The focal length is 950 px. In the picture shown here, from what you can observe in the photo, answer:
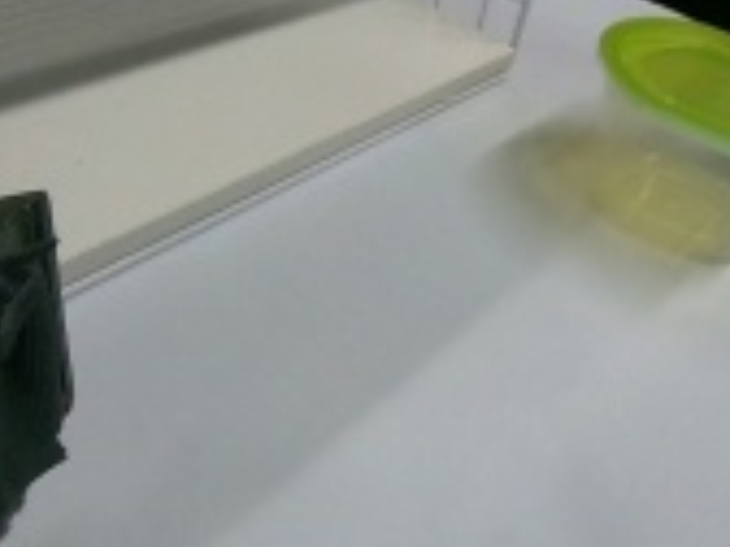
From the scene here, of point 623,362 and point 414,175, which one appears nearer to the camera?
point 623,362

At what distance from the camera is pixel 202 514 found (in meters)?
0.233

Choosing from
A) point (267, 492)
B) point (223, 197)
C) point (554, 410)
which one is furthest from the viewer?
point (223, 197)

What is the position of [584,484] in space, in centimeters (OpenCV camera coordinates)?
(6.1, 5.8, 26.2)

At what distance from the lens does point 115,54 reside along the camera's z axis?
1.206 feet

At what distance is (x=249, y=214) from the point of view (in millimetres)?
329

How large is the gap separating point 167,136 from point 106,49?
6.3 cm

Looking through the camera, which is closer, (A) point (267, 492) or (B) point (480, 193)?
(A) point (267, 492)

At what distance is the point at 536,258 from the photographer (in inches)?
13.40

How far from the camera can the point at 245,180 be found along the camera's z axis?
0.323 metres

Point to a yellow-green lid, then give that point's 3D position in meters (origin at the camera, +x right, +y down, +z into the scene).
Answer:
(723,88), at (0.157, -0.081, 0.397)

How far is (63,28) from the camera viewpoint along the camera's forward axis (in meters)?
0.375

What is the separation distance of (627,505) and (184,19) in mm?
268

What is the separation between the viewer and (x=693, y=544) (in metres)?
0.251

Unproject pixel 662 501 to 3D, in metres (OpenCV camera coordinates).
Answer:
(0.083, 0.063, 0.261)

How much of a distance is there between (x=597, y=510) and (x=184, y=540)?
108 mm

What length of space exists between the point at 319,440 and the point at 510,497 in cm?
5.3

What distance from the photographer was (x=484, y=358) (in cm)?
29.4
